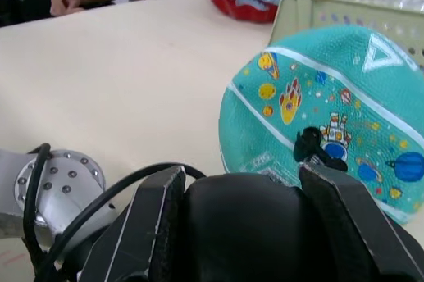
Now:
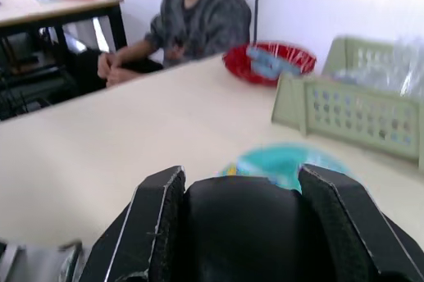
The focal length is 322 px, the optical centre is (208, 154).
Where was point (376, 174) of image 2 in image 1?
hidden
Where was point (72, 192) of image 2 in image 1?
[25, 117]
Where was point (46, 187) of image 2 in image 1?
out of view
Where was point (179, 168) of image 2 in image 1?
on the gripper
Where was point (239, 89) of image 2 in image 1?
[224, 23]
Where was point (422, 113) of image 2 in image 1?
out of view
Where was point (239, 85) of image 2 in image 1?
[223, 19]
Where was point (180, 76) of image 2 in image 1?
[154, 8]
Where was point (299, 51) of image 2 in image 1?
out of view
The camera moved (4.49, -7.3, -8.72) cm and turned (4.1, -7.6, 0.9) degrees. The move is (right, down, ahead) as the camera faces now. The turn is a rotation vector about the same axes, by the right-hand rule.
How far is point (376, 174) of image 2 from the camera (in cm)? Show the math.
In image 1: hidden, so can't triangulate
Depth ~ 48.9 cm
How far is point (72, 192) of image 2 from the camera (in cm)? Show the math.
In image 1: (25, 117)
Lens distortion: small
With the camera's turn undone = (25, 117) rotated by (-4.1, 7.6, -0.9) degrees = (78, 144)
Disparity in y = 144 - 192 = -48 px
Pixels from centre = 144 - 154 = -10 px
Depth = (focal length * move down - pixels from centre * move ahead) / disparity = (322 * (-7.3) - (-10) * (-8.72)) / (-48) = (-2350.6 - 87.2) / (-48) = -2437.8 / (-48) = 50.8 cm
